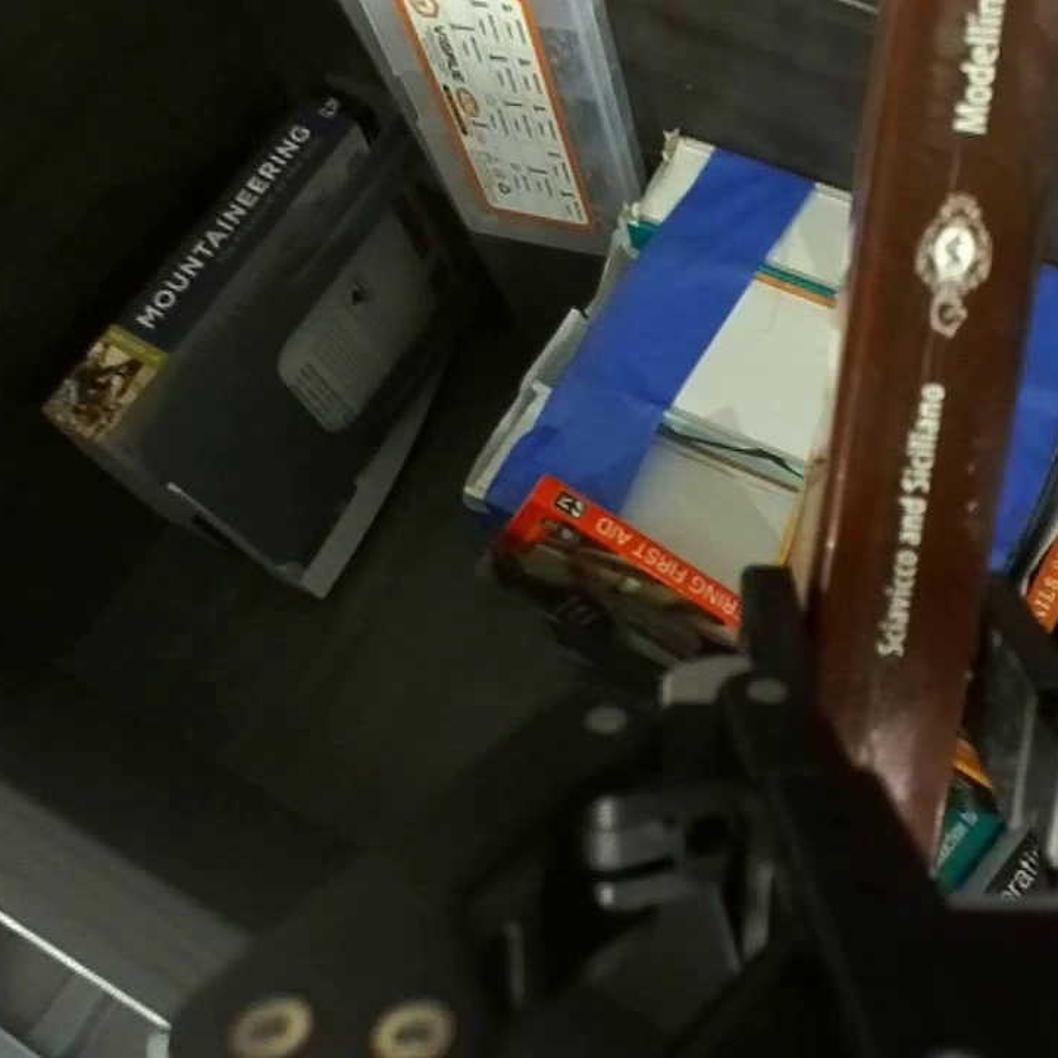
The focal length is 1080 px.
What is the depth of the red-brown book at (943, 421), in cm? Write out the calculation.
Real span ≈ 2.5 cm
Opposite edges: (833, 403), (1009, 432)
Span in the image = √((1009 - 833)² + (432 - 403)²) = 178 px
Distance from the camera = focal length · real span / span in the image = 1080 · 2.5 / 178 = 15.2 cm
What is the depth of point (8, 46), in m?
0.444
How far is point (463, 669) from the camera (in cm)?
63.4
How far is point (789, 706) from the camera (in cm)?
12.5
